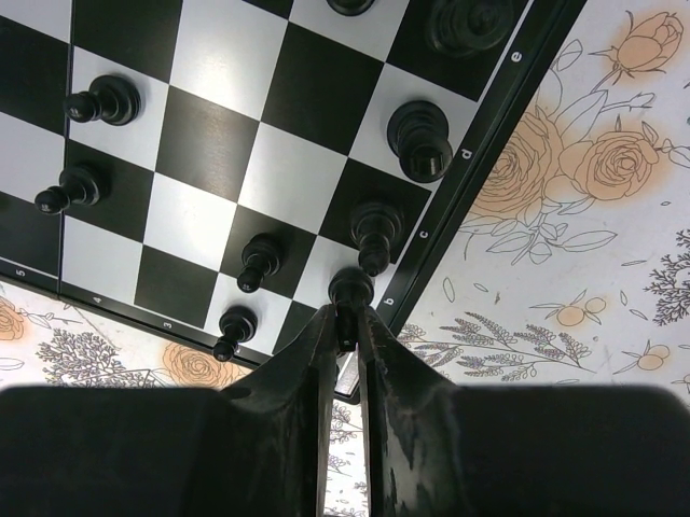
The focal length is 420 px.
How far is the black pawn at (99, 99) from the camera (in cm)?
12.8
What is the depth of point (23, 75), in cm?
14.0
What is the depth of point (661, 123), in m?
0.15
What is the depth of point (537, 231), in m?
0.17
